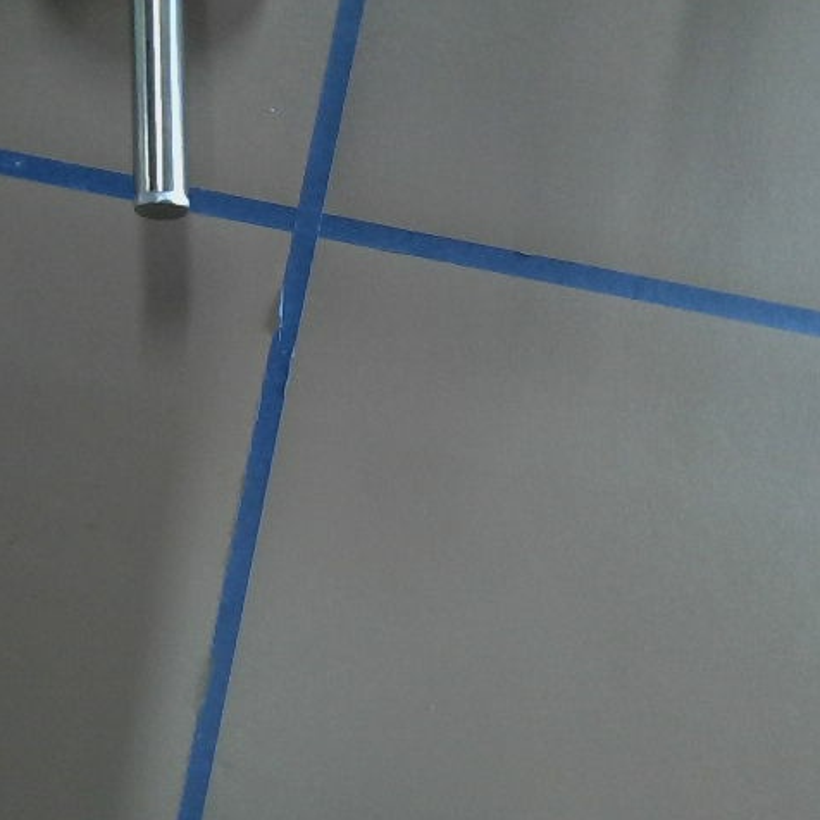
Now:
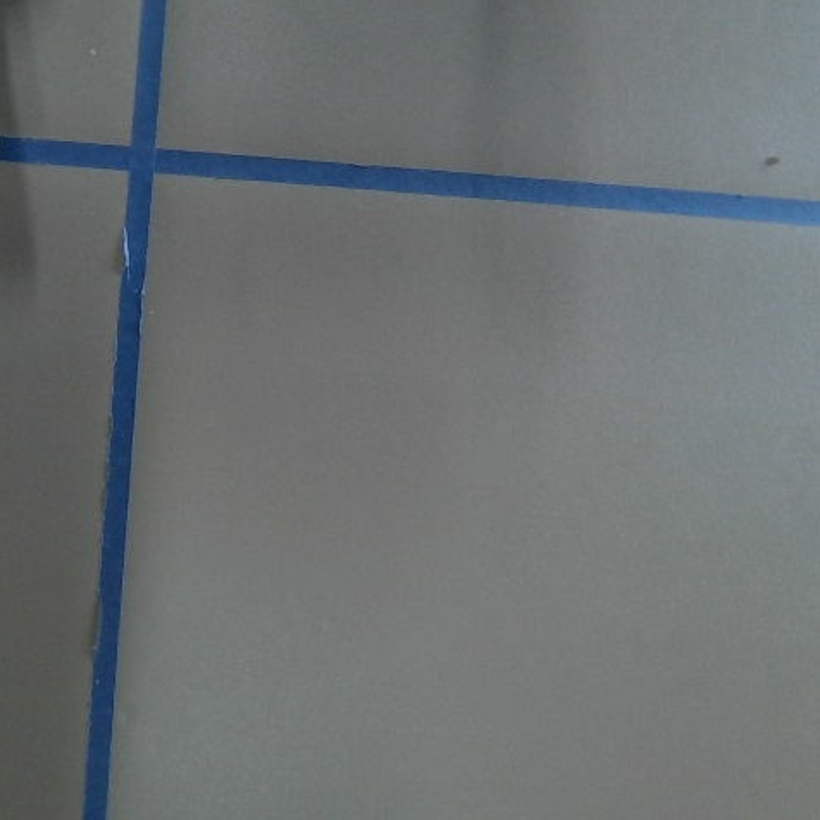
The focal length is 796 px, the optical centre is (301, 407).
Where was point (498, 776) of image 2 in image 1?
out of view
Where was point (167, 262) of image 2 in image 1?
[320, 328]
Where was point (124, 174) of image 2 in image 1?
[288, 236]
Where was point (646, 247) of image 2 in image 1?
[799, 368]
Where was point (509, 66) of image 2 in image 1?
[685, 171]
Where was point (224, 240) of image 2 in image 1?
[379, 312]
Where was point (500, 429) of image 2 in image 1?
[630, 533]
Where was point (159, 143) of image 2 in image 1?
[326, 209]
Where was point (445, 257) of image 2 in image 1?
[597, 355]
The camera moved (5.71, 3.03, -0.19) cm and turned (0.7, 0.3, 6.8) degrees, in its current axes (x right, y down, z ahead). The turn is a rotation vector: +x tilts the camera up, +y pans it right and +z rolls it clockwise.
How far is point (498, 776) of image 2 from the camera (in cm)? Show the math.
Same point in image 1: out of view, so can't triangulate
Estimated depth ≈ 33.4 cm
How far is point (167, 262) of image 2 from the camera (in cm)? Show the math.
Same point in image 1: (320, 328)
Lens distortion: small
Without the rotation = (320, 328) rotated by (-0.7, -0.3, -6.8) degrees = (307, 336)
Parallax in x = 307 − 167 = 140 px
Pixels from centre = 307 − 301 = 6 px
Depth = (focal length × move right − pixels from centre × move ahead) ÷ parallax = (796 × 5.71 − 6 × (-0.19)) ÷ 140 = (4545.16 − (-1.14)) ÷ 140 = 4546.3 ÷ 140 = 32.5 cm
